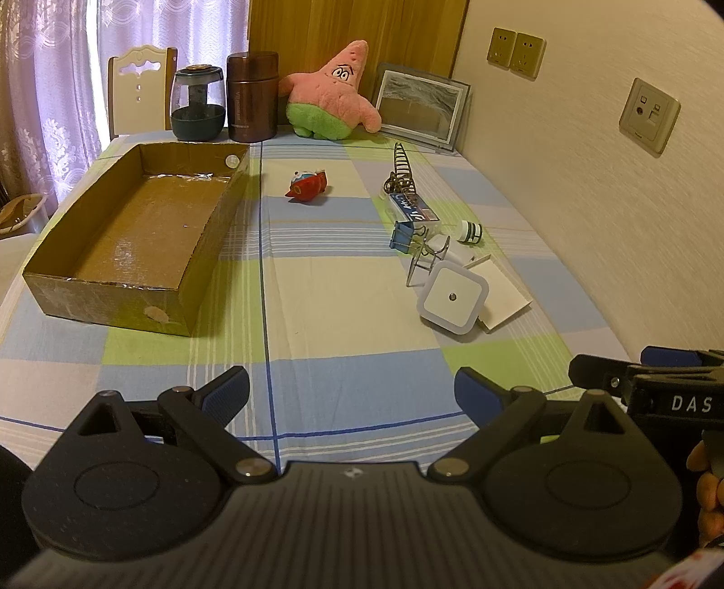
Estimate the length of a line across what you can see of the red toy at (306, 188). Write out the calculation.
Real span ~ 4.4 cm
Edge pixels: (305, 171), (307, 201)
Apparent span = sqrt((307 - 305)**2 + (201 - 171)**2) = 30 px
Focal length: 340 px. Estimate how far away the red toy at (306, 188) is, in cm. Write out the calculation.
Distance = focal length * real span / apparent span = 340 * 4.4 / 30 = 49.9 cm
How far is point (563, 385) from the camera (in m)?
0.31
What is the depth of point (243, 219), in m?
0.45
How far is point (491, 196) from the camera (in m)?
0.60
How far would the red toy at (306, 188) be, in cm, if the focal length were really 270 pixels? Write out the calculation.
Distance = focal length * real span / apparent span = 270 * 4.4 / 30 = 39.6 cm
